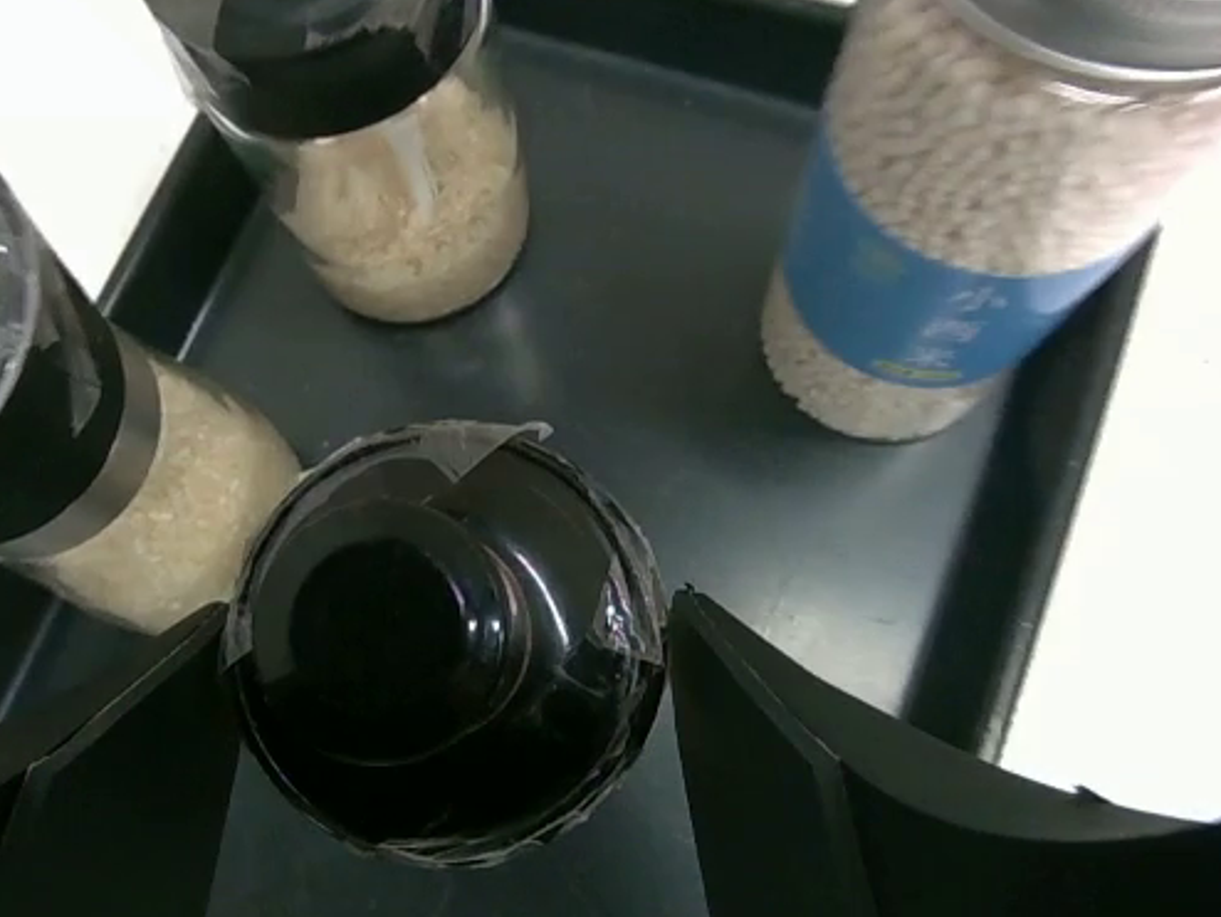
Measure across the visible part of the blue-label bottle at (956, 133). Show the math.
Real span ≈ 5.2 cm
Endpoints: (827, 95), (1168, 197)
Apparent span = √((1168 - 827)² + (197 - 95)²) = 356 px
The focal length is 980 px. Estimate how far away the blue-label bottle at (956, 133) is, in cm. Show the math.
Depth = focal length × real span / apparent span = 980 × 5.2 / 356 = 14.3 cm
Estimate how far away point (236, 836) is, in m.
0.24
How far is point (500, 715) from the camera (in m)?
0.11
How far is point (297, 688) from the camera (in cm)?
11.4
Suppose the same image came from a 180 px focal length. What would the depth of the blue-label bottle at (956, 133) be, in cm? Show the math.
Depth = focal length × real span / apparent span = 180 × 5.2 / 356 = 2.6 cm
